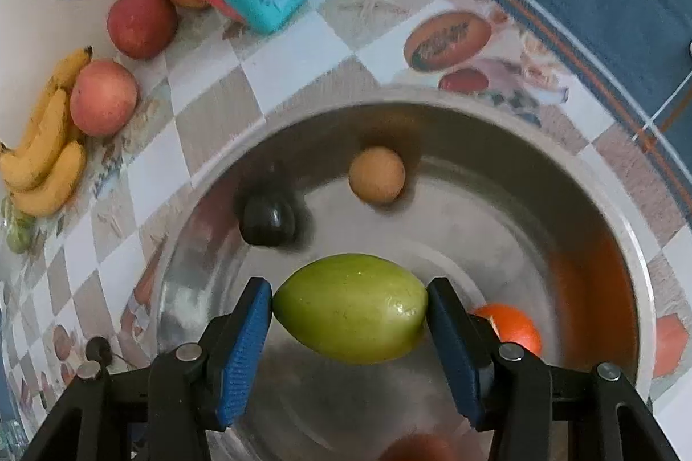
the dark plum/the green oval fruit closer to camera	green oval fruit
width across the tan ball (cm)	2.6
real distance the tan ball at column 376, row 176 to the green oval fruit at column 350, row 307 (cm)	6.4
